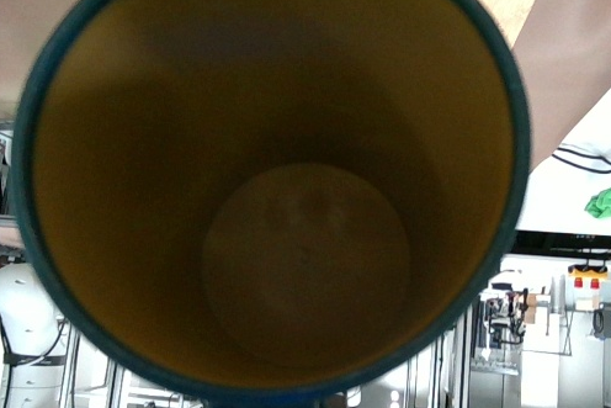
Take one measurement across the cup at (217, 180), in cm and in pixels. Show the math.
Real span ≈ 8.0 cm
Edges: (37, 59), (441, 330)
Span in the image = √((441 - 37)² + (330 - 59)²) = 486 px
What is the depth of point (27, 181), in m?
0.077
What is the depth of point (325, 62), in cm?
11.0
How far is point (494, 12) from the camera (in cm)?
50.6
